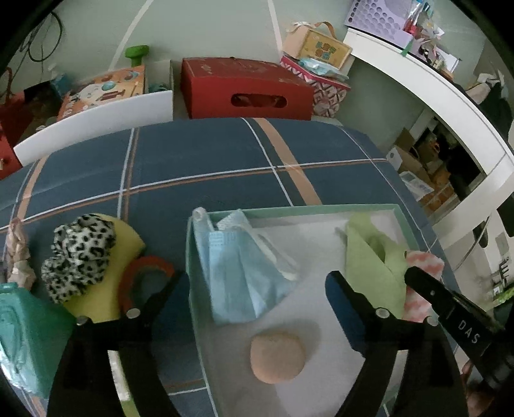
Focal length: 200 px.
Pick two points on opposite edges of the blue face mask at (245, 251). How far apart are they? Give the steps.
Physical size ≈ 9.5 cm
Endpoints: (236, 210), (261, 316)
Apparent size = √((261 - 236)² + (316 - 210)²) = 109 px
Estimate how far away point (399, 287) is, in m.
0.149
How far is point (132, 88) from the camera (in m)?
0.296
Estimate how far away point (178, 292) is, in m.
0.089
